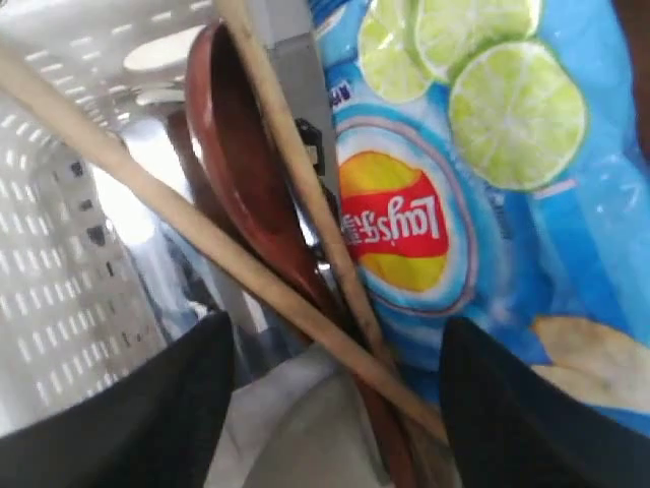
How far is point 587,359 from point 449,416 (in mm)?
31

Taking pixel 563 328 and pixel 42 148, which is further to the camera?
pixel 42 148

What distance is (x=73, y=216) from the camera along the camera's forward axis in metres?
0.138

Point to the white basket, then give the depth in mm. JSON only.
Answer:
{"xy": [52, 255], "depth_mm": 138}

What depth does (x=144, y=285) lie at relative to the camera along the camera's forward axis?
13.7 cm

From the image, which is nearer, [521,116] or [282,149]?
[521,116]

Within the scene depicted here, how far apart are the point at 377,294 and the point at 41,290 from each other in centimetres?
8.9

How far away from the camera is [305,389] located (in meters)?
0.198

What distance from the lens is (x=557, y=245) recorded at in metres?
0.096

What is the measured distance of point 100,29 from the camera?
113 millimetres

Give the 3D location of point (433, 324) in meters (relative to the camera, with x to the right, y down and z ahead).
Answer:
(0.029, 0.027, 0.134)

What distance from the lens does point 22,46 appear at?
0.349ft

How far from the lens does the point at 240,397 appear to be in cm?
19.4

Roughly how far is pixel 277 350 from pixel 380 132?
6.8cm

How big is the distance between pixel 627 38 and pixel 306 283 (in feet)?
0.291

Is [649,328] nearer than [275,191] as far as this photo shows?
Yes

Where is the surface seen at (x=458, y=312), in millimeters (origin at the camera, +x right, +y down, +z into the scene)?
(33, 22, 124)

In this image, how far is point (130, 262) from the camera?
0.137 meters
